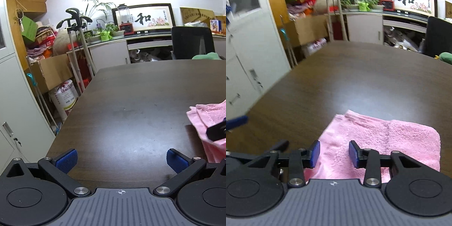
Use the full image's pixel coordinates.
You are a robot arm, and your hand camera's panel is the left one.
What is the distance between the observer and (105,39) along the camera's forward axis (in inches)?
56.27

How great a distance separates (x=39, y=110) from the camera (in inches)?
42.98

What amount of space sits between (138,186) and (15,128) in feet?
3.21

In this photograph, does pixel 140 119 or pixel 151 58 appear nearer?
pixel 140 119

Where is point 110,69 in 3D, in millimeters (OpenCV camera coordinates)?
(-11, -178, 554)

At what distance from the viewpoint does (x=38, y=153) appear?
1.00m

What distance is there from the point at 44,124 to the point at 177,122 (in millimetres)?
1169

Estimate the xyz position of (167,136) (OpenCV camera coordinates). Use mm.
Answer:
(82, 36, 197)

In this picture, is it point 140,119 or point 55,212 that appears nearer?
point 55,212

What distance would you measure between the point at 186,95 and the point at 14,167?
32.1 cm

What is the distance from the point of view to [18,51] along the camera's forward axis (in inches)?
48.45

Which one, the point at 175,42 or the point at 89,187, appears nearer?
the point at 89,187

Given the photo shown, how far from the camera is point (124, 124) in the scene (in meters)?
0.24

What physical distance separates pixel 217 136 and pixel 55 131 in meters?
1.52

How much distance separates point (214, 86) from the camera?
0.932 ft

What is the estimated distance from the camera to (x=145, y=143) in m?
0.20

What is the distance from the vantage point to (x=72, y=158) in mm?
129

